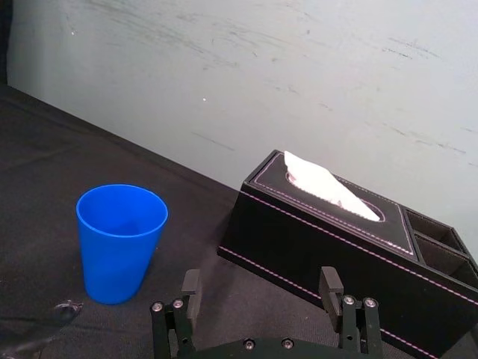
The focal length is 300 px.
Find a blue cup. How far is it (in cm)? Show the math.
Pixel: (122, 217)
Edges: (118, 184), (131, 296)
Apparent size = sqrt((131 - 118)^2 + (296 - 184)^2) = 113 px
Real size ≈ 9.2 cm
Distance = focal length * real size / apparent size = 300 * 9.2 / 113 = 24.4 cm
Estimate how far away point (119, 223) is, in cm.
25.3
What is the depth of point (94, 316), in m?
0.224
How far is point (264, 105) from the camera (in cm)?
64.7
